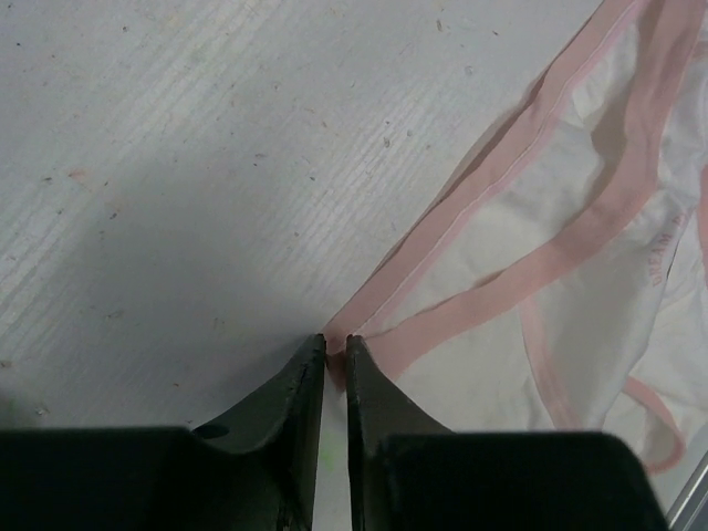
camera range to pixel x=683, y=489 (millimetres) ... 273
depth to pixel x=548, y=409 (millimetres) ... 201
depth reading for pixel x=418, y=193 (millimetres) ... 156
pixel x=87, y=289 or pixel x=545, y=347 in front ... pixel x=87, y=289
